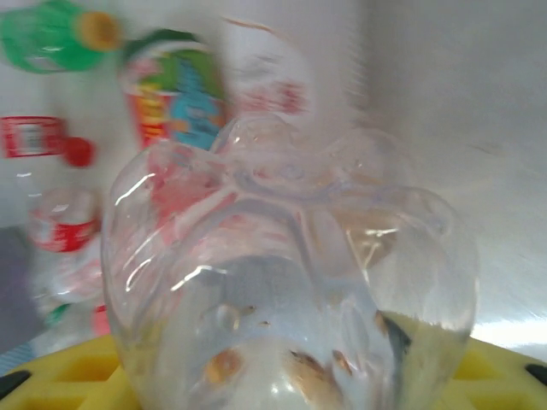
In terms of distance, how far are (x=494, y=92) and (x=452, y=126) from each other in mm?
22

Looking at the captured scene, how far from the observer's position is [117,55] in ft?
1.06

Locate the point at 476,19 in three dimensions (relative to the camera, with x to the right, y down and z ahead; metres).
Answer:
(0.093, -0.084, 0.149)

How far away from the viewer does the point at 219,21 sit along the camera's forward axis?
239mm

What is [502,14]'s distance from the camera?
0.472 feet

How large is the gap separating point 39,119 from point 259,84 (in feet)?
0.99

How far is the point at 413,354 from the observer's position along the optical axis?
67 millimetres

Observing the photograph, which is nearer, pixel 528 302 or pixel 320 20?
pixel 528 302

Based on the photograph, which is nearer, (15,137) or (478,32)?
(478,32)

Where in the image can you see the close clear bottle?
(291, 290)

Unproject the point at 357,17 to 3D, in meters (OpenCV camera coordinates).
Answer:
(0.048, -0.102, 0.181)

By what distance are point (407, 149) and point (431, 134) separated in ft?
0.04

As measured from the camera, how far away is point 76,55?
30.3 centimetres

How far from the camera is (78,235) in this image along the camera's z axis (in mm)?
371

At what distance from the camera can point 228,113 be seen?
0.24m

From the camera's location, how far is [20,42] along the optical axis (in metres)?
0.31

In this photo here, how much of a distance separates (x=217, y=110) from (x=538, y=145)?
173mm

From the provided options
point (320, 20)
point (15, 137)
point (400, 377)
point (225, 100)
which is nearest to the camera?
point (400, 377)
